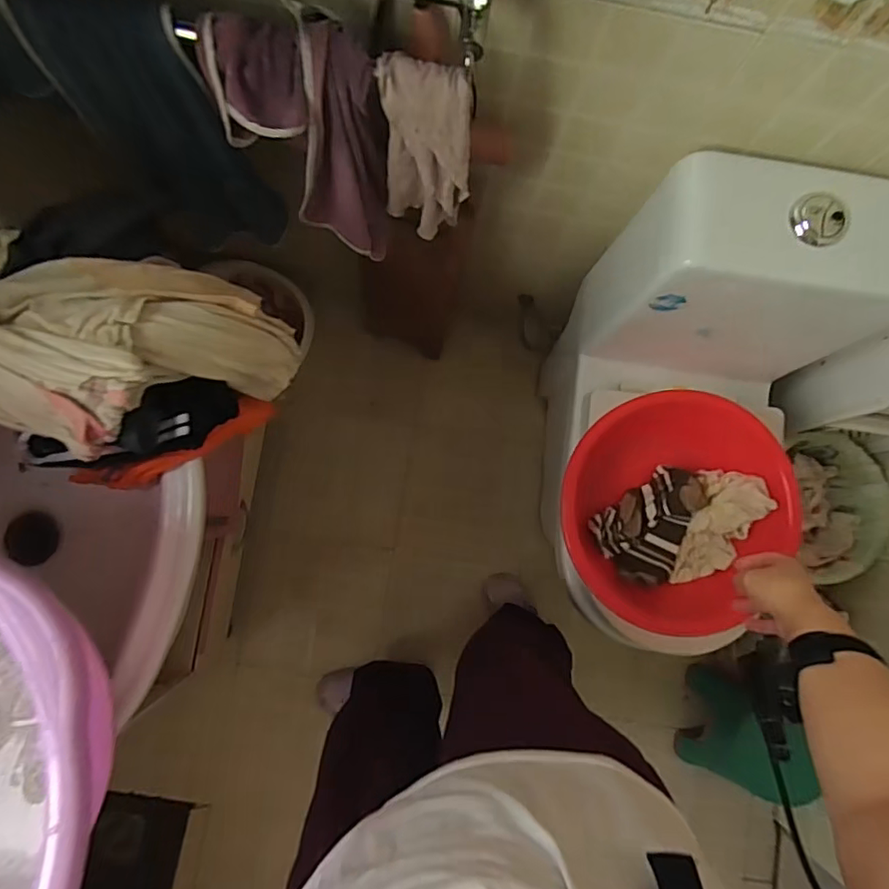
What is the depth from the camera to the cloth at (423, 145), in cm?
63.4
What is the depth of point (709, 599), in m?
0.802
